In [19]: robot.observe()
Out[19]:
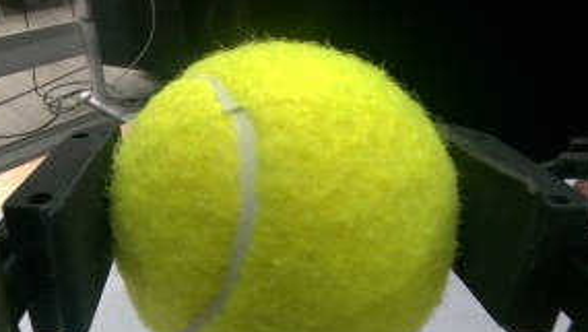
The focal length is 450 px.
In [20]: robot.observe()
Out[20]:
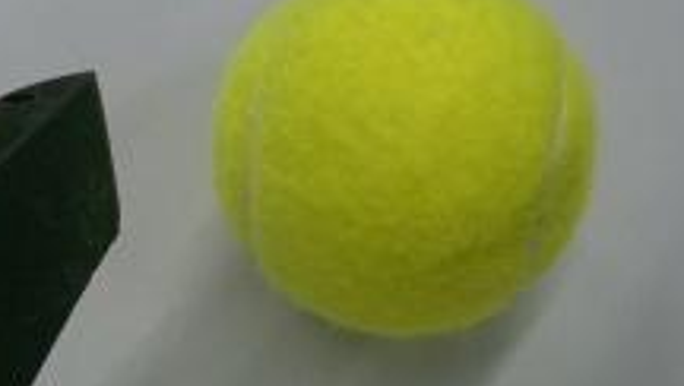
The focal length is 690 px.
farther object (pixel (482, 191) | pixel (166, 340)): Pixel (166, 340).
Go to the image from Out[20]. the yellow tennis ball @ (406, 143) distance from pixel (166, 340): 2.8 inches.
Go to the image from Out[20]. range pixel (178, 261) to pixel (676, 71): 5.4 inches.
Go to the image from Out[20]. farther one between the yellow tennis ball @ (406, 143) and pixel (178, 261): Pixel (178, 261).
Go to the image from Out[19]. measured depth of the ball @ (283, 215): 2.2 inches.
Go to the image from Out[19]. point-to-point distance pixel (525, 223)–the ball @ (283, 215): 1.9 inches.
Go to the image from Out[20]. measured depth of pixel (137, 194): 6.0 inches.
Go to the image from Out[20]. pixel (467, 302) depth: 4.2 inches.
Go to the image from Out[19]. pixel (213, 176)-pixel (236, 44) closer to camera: Pixel (213, 176).
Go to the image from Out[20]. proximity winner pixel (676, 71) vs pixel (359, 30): Pixel (359, 30).
